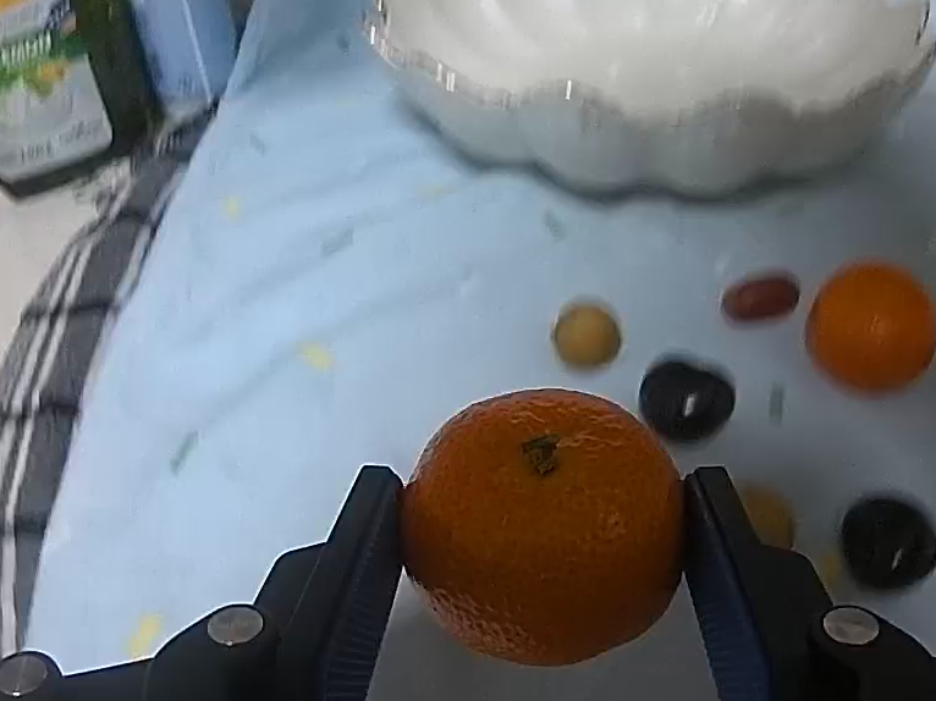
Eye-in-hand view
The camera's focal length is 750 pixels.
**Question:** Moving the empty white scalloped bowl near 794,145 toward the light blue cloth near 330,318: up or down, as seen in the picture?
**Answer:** down

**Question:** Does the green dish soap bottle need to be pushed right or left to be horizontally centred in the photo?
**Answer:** right

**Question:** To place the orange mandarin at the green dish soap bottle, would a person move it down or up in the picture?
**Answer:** up

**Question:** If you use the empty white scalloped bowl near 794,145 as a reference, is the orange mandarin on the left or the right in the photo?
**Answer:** left

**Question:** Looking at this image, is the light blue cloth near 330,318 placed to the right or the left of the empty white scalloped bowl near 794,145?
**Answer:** left

